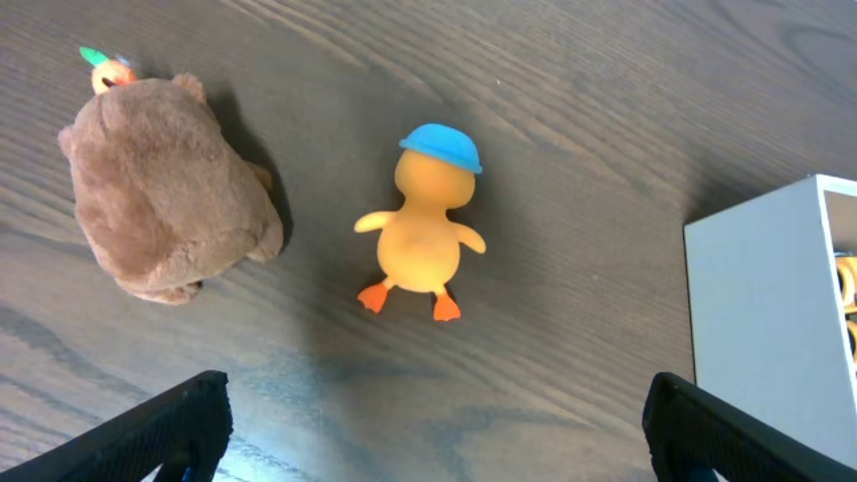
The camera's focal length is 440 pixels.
Sharing only one half of the picture, right or left, which half would mostly leave out the brown plush? right
If the image is given a quarter turn counterclockwise, would the blue cap at (435, 139) end up above or below the brown plush? above
